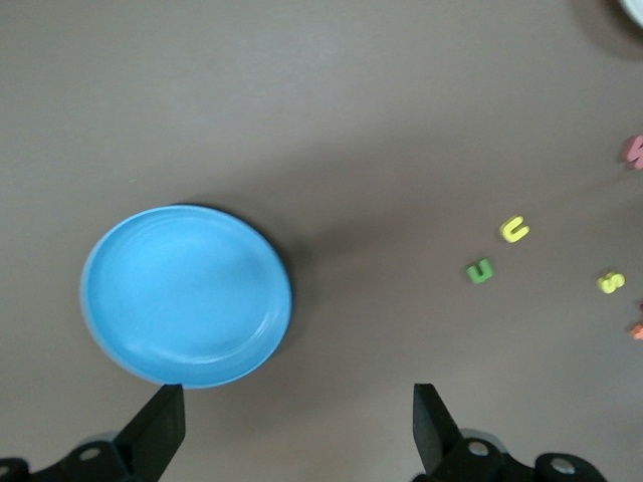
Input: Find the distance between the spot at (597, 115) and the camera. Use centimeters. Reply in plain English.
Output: The camera sees the spot at (597, 115) at a depth of 39 centimeters.
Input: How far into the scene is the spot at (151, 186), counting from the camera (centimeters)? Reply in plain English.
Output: From the lens, the spot at (151, 186) is about 37 centimeters away.
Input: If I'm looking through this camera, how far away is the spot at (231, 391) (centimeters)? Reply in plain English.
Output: The estimated depth of the spot at (231, 391) from the camera is 45 centimeters.
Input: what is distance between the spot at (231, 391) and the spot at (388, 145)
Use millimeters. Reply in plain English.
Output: The 3D distance between the spot at (231, 391) and the spot at (388, 145) comes to 321 millimeters.
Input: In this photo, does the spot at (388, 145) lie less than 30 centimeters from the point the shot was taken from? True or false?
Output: False.
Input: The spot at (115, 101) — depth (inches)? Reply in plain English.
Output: The spot at (115, 101) is at a depth of 14 inches.
